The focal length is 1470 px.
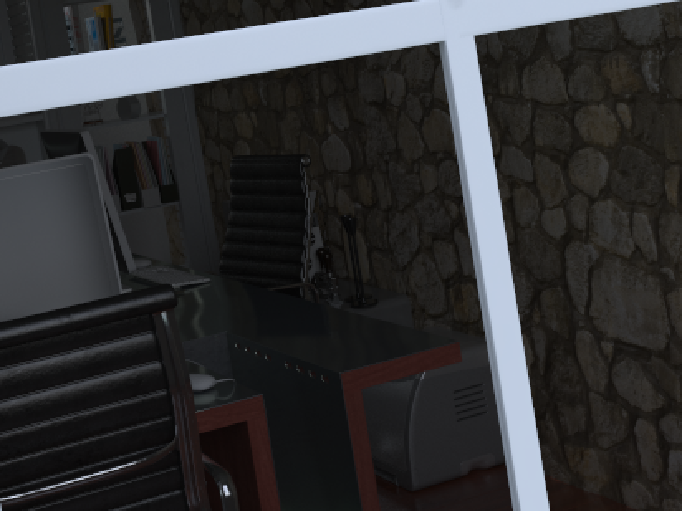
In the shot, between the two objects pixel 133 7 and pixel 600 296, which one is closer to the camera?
pixel 600 296

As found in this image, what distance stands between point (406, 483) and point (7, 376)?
229 centimetres

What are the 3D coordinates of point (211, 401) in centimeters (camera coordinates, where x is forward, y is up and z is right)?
(284, -27, -25)

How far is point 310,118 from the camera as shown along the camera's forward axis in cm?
542

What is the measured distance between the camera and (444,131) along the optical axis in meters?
4.54

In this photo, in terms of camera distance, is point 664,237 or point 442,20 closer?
point 442,20

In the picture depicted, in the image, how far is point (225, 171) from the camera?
20.9ft

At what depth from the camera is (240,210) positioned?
15.5 feet

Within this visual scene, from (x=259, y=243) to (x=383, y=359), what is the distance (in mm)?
1720

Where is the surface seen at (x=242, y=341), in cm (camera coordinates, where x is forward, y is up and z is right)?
(337, -19, -22)

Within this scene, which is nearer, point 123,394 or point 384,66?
point 123,394

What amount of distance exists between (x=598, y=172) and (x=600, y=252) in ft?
0.71

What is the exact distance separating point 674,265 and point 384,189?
60.0 inches

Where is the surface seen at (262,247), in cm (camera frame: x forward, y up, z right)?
(460, 3, -25)

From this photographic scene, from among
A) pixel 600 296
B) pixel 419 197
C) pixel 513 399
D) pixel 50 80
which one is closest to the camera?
pixel 50 80

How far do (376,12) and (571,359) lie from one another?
11.6 feet

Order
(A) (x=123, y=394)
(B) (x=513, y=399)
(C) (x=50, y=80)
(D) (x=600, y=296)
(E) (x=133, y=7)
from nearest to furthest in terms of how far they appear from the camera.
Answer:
(C) (x=50, y=80), (B) (x=513, y=399), (A) (x=123, y=394), (D) (x=600, y=296), (E) (x=133, y=7)

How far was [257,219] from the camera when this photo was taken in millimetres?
4636

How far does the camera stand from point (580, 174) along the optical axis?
391cm

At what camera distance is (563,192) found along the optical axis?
13.2 ft

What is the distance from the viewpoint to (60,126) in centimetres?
630

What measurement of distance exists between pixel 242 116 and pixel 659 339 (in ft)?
8.72

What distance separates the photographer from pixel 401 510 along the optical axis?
4.33 metres
